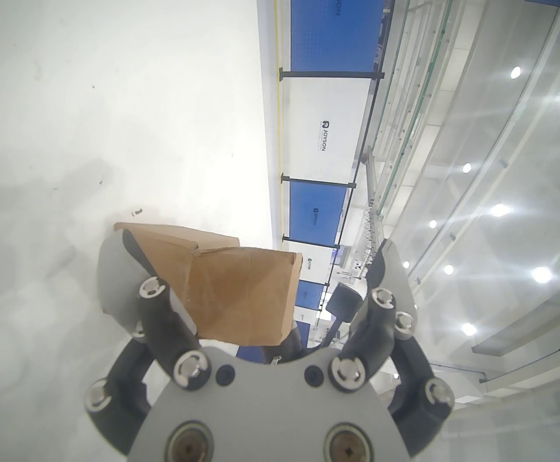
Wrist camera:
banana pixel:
Not in view
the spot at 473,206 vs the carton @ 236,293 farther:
The spot at 473,206
